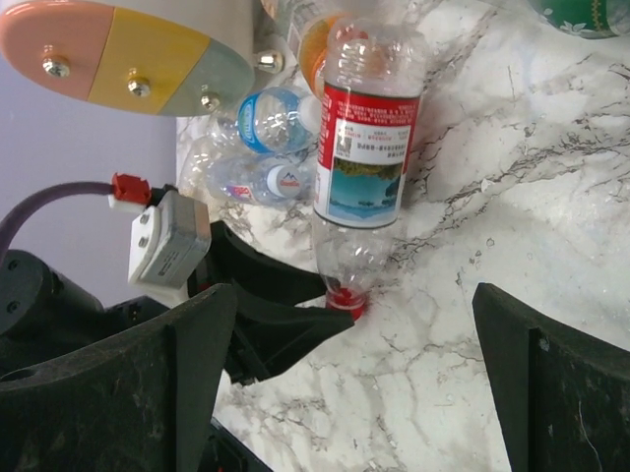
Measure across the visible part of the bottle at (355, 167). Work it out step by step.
Real size ≈ 5.8 cm
Opposite edges: (318, 163), (405, 173)
Apparent size = √((405 - 318)² + (173 - 163)²) = 88 px
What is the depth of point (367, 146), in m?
0.266
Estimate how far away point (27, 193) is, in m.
0.726
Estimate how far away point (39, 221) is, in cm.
73.7
